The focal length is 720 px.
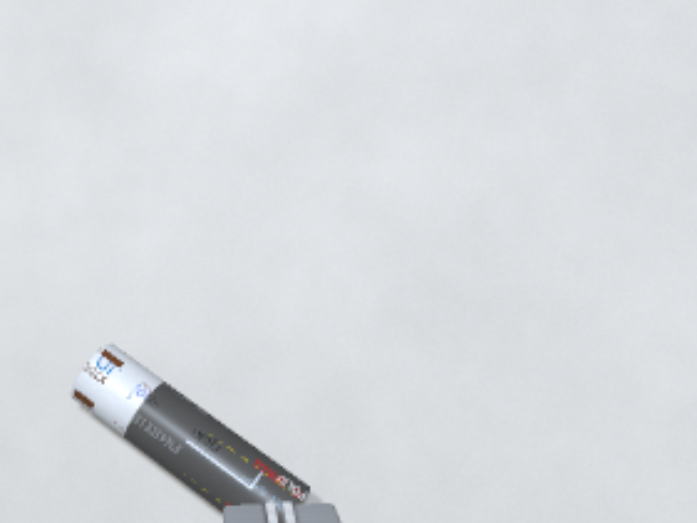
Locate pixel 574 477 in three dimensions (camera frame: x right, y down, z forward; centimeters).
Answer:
(5.4, 5.4, 19.5)

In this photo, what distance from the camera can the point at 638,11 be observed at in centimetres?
21.8

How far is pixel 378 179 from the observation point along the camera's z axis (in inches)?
8.19

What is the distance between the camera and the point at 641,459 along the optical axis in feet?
0.644

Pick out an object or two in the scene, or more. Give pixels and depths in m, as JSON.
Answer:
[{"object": "battery", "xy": [182, 435], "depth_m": 0.176}]

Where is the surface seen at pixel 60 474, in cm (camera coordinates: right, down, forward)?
(-8.0, 6.0, 19.0)

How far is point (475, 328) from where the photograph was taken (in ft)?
0.659

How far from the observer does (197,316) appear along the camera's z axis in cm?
20.0

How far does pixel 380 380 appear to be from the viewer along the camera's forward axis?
19.8 centimetres

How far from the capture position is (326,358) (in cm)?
19.8

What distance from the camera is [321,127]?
21.0cm
